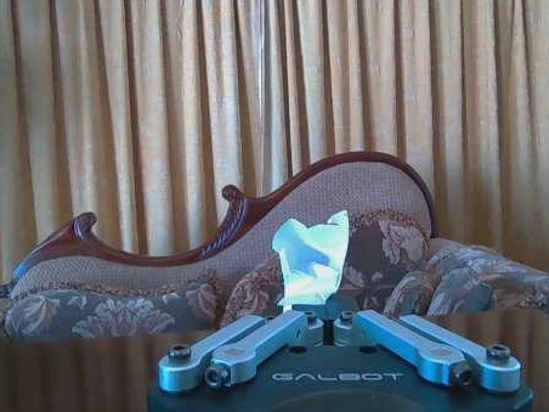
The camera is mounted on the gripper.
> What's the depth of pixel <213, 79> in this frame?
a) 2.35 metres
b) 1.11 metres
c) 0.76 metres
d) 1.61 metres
a
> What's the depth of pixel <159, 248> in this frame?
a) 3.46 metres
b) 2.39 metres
b
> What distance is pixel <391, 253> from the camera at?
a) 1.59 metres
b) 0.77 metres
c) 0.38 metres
a
